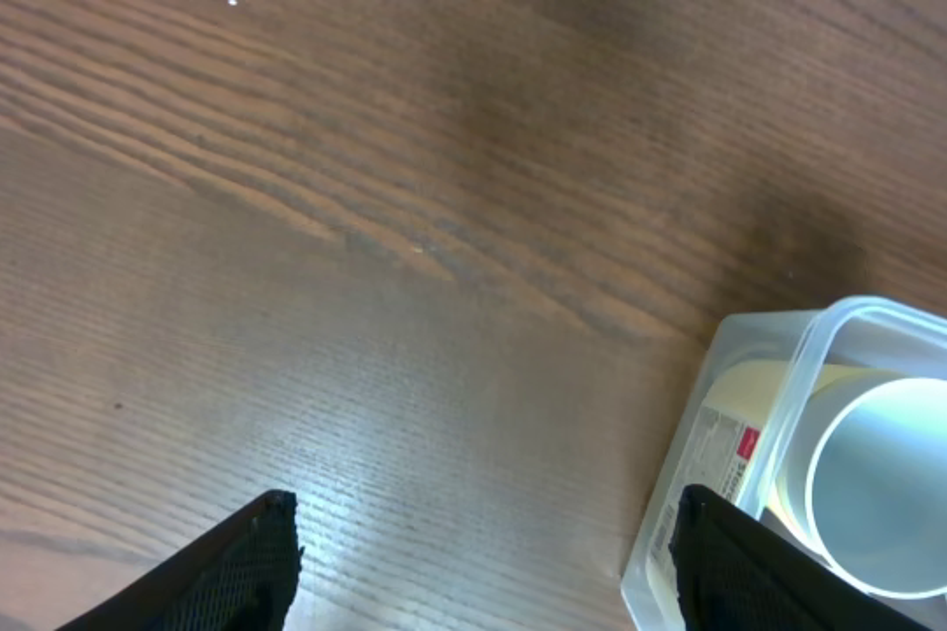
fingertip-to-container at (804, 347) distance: 0.16 meters
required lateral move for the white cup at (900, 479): right
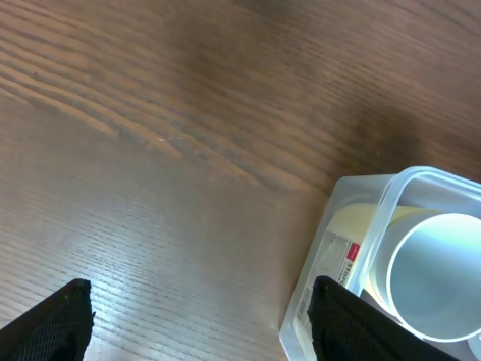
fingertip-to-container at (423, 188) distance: 0.19 meters
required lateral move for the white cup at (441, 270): right
